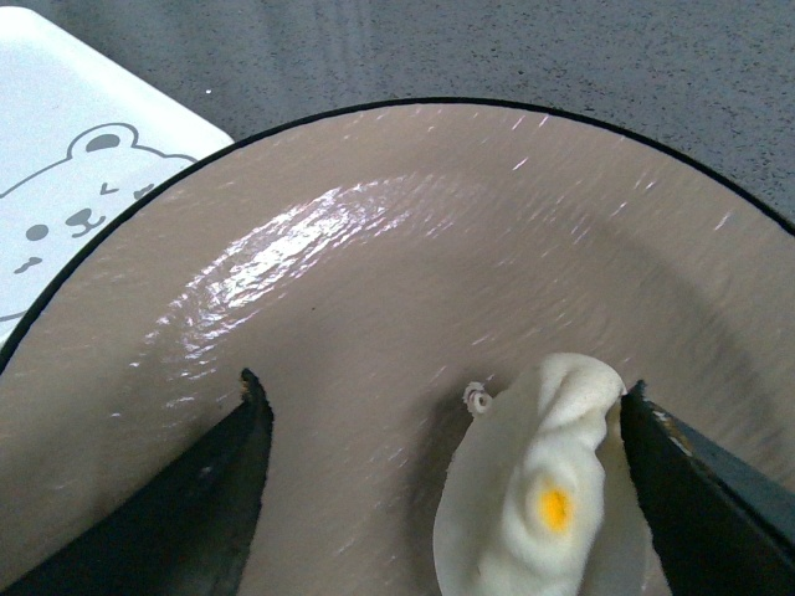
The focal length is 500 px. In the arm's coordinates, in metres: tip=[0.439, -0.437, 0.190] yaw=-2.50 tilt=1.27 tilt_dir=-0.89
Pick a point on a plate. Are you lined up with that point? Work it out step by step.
Plate: pixel (388, 255)
Where the gripper would land if it went straight down: (443, 468)
Gap right in the image ≈ -0.015 m
Gap up in the image ≈ 0.072 m
Image right, in the arm's axes = (cos(yaw), sin(yaw)) = (cos(-2.50), sin(-2.50)) = (-0.801, -0.598)
Image up, in the arm's axes = (-sin(yaw), cos(yaw)) = (0.598, -0.801)
Move = gap right × image right + gap up × image up = -0.015 × (-0.801, -0.598) + 0.072 × (0.598, -0.801) = (0.055, -0.049) m
Goal = tip + move = (0.439, -0.437) + (0.055, -0.049) = (0.494, -0.486) m
Distance to move = √(0.055² + (-0.049)²) = 0.074 m
Lined up (within 0.02 m)? 0.074 ≥ 0.02, so no
